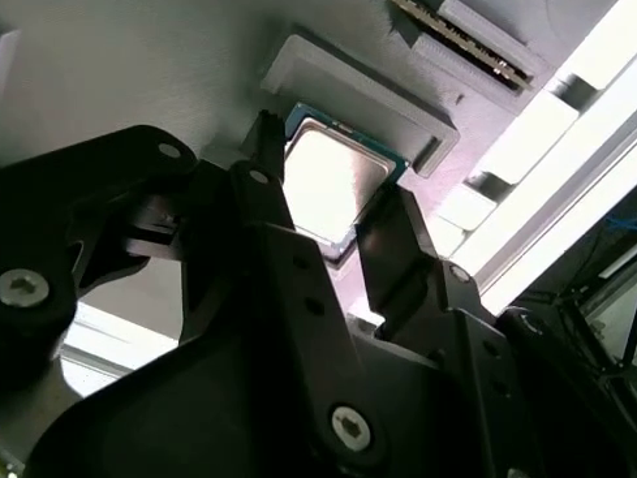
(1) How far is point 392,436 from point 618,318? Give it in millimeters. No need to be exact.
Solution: 1313 mm
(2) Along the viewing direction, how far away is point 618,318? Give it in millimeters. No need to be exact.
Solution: 1200 mm
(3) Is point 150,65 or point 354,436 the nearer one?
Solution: Point 354,436
